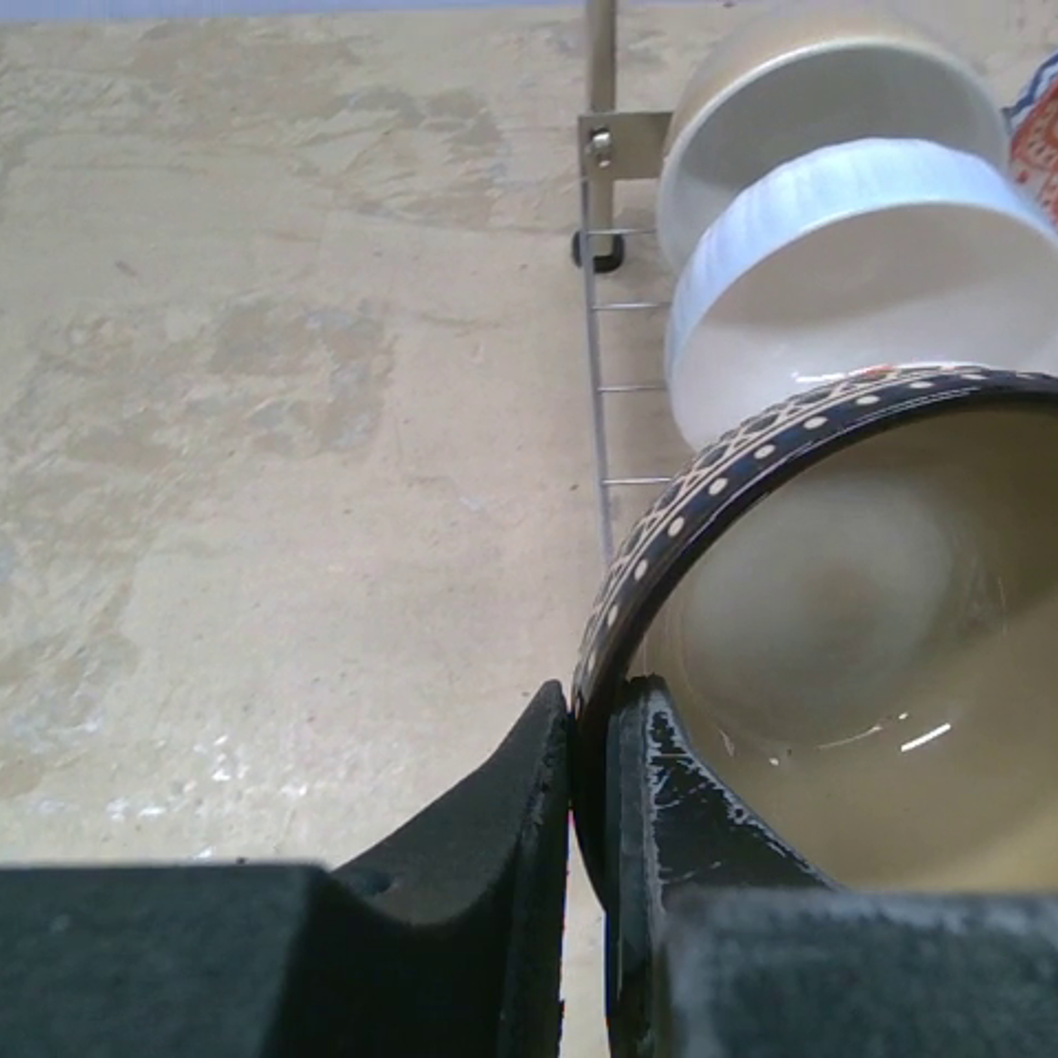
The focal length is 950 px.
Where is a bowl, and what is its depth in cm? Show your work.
Pixel: (882, 263)
Endpoints: (671, 315), (1056, 237)
Apparent size = √((1056 − 671)² + (315 − 237)²) = 393 px
Real size ≈ 9.9 cm
Depth = focal length × real size ÷ apparent size = 950 × 9.9 ÷ 393 = 23.9 cm
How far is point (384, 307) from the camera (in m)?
0.395
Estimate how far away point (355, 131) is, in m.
0.452
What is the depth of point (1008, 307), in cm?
25.1
